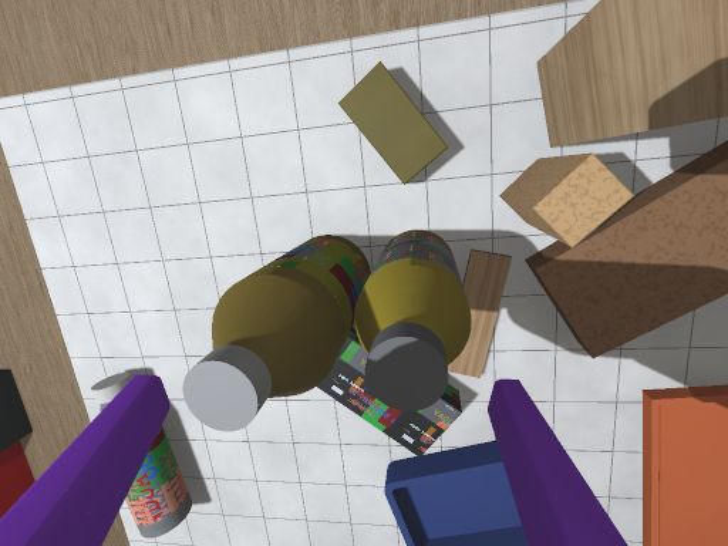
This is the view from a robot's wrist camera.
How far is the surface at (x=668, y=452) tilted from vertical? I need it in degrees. Roughly 90°
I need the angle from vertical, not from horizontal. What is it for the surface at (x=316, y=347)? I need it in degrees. Roughly 31°
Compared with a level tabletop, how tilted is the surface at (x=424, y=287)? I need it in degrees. Roughly 64°
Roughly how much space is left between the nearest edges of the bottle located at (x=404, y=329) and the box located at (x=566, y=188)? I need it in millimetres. Roughly 48 mm
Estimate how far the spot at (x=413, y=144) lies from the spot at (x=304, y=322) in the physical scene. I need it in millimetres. Roughly 140 mm
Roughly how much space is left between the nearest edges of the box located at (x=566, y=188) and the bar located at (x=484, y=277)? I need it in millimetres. Roughly 25 mm
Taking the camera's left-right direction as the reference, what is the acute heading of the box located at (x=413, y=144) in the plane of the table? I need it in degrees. Roughly 49°
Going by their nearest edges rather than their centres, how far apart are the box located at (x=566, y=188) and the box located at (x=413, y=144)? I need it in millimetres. Roughly 49 mm
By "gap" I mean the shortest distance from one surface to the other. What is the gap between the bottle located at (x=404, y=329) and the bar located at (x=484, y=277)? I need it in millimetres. Roughly 8 mm
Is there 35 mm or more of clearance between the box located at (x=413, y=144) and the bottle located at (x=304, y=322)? Yes
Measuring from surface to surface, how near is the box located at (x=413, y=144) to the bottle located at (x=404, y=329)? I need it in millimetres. Roughly 34 mm
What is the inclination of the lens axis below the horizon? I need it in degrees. Roughly 72°
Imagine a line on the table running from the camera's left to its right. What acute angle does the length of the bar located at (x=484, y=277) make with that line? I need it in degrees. Roughly 82°
